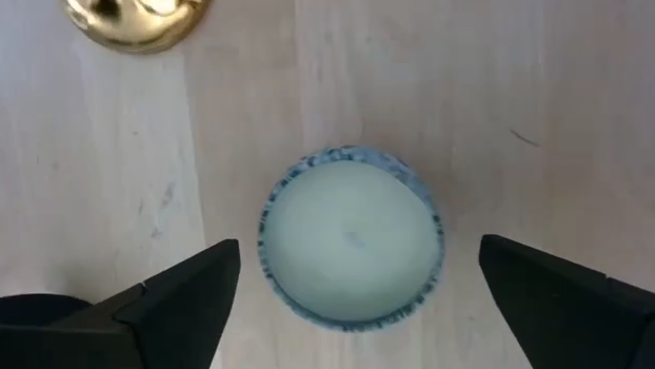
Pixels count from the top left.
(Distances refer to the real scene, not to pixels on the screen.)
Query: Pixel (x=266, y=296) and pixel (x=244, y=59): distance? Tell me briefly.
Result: Looks like 0.101 m.
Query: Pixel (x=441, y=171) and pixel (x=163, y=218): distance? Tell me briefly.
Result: Looks like 0.121 m.
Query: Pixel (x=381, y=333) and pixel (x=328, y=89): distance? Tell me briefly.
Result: Looks like 0.106 m.
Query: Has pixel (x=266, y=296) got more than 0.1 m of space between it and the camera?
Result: Yep.
